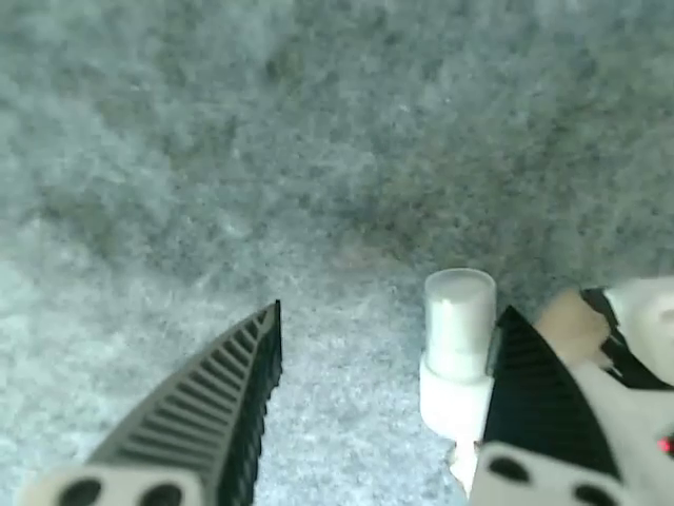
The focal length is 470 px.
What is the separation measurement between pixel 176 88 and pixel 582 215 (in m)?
0.105

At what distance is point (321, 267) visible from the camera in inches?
4.93

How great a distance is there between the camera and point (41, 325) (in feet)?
0.416

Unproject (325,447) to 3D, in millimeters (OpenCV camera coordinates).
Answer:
(-3, 61, 151)

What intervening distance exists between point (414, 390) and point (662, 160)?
3.58 inches

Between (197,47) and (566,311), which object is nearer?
(197,47)

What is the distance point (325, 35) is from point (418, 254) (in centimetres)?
5.8

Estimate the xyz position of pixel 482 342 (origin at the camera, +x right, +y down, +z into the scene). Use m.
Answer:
(0.037, 0.022, 0.120)

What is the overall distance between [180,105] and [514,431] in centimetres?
9.6

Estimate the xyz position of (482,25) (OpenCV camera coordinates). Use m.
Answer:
(0.032, -0.051, 0.105)

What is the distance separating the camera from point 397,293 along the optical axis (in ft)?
0.427

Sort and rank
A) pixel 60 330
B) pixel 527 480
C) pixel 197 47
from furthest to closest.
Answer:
pixel 60 330 → pixel 197 47 → pixel 527 480

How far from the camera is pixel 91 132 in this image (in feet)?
0.353

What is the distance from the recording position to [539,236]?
127 millimetres

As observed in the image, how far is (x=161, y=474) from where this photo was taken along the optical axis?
7.4cm

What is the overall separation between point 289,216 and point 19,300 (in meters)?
0.074

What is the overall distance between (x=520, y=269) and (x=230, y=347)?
80mm

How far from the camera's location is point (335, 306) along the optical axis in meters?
0.130

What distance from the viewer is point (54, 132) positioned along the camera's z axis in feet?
0.351

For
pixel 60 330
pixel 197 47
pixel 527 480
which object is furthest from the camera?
pixel 60 330

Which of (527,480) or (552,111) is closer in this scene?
(527,480)

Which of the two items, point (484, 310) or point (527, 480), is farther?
point (484, 310)

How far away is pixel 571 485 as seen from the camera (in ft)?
0.235
